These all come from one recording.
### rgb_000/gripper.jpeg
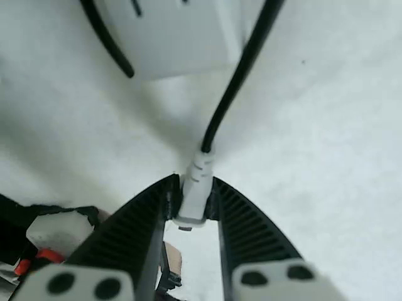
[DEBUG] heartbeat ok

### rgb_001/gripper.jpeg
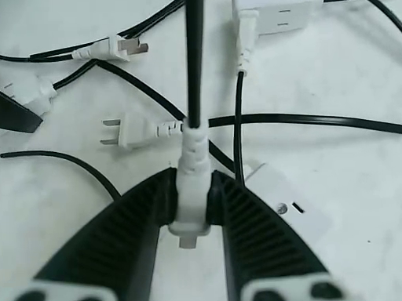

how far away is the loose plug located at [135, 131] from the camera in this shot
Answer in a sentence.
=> Relative to the camera, the loose plug located at [135, 131] sits at a depth of 21.7 centimetres.
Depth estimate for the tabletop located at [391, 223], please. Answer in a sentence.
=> From where the picture was taken, the tabletop located at [391, 223] is about 18.5 centimetres away.
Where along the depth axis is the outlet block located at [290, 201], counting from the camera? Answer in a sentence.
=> The outlet block located at [290, 201] appears at a camera distance of 17.7 centimetres.
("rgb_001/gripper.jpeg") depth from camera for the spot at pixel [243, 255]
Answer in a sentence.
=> The spot at pixel [243, 255] sits 9.2 centimetres from the camera.
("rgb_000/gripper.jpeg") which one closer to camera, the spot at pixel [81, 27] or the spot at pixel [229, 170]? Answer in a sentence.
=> Between the spot at pixel [229, 170] and the spot at pixel [81, 27], the nearer to the camera turns out to be the spot at pixel [81, 27].
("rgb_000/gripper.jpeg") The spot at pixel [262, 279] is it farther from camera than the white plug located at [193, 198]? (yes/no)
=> No.
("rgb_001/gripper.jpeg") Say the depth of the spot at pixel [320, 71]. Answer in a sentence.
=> The camera's distance to the spot at pixel [320, 71] comes out to 22.0 centimetres.
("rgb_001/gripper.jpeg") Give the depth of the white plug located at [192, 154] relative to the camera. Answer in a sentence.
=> Along the camera's viewing axis, the white plug located at [192, 154] is 11.4 centimetres out.
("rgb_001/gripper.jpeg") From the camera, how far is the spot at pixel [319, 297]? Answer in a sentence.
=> From where the picture was taken, the spot at pixel [319, 297] is about 7.6 centimetres away.
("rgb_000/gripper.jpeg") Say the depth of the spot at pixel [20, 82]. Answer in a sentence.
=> Relative to the camera, the spot at pixel [20, 82] sits at a depth of 13.1 centimetres.
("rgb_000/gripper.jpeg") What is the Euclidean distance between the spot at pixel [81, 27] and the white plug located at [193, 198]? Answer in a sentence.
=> In the real scene, the spot at pixel [81, 27] and the white plug located at [193, 198] are separated by 7.8 centimetres, point to point.
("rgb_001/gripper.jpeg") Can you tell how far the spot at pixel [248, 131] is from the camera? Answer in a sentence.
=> By my estimate, the spot at pixel [248, 131] is 21.6 centimetres from the camera.
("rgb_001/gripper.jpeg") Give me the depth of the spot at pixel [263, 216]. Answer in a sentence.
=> The spot at pixel [263, 216] lies at roughly 10.9 centimetres from the camera.
